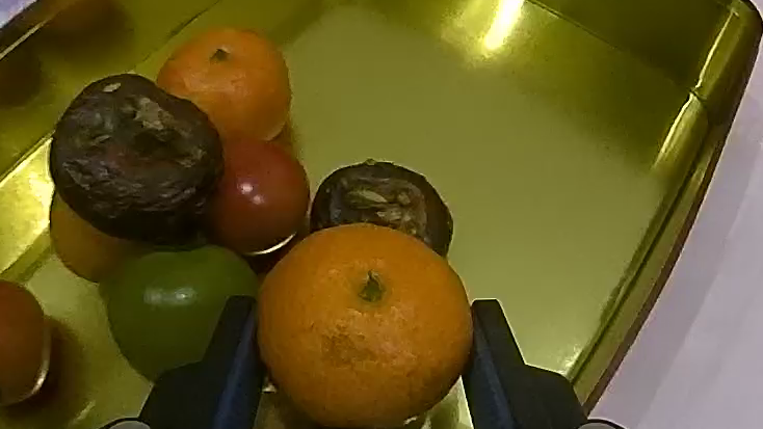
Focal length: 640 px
Prompt: Does the left side of the frame lie nearer to the green fruit at pixel column 163, row 301 than the right side does?
Response: yes

Prompt: To close the gap between the large orange at pixel column 366, row 320 and the green fruit at pixel column 163, row 301 by moving only the large orange at pixel column 366, row 320, which way should the arm slide it in the image, right or left?
Response: left

